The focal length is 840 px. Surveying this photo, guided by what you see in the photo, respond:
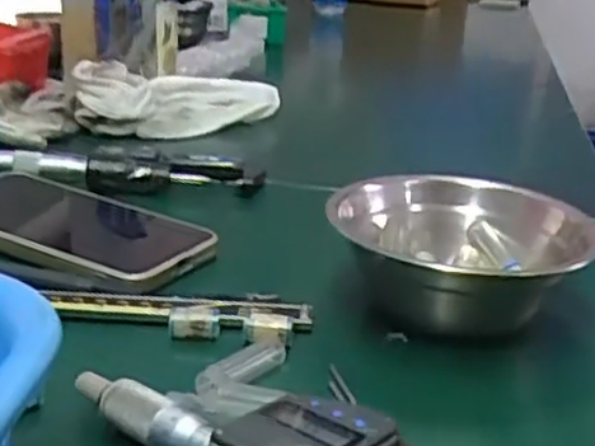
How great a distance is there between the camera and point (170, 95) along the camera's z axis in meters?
0.675

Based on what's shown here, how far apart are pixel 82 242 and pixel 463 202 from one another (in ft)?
1.352

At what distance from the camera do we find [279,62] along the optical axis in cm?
118.5

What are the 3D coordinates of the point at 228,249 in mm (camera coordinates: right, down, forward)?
(-44, 17, 538)

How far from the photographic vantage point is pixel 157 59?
0.668 metres

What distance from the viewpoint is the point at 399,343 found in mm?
377

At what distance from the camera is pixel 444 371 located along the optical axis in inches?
14.33

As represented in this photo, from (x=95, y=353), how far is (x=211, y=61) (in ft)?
1.645

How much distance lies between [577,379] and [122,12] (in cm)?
46.4

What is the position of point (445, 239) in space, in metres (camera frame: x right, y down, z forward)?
(0.080, 0.009, 0.452)

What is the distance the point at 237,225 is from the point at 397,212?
0.444 ft

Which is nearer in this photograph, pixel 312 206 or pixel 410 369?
pixel 410 369

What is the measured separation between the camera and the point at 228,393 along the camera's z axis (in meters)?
0.314

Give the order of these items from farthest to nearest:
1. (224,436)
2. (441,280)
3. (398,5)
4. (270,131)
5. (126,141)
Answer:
(398,5) > (270,131) > (126,141) > (441,280) > (224,436)

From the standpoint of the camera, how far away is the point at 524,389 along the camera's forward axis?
349 mm

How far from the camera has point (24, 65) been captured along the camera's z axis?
0.688m

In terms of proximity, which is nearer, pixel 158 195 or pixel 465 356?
pixel 465 356

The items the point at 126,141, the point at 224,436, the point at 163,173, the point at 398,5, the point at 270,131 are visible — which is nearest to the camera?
the point at 224,436

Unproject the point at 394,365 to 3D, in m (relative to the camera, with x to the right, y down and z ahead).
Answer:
(0.043, 0.063, 0.367)

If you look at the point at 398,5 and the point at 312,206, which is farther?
the point at 398,5

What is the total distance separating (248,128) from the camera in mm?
710

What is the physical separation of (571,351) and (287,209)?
0.241 m

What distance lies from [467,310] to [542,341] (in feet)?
0.152
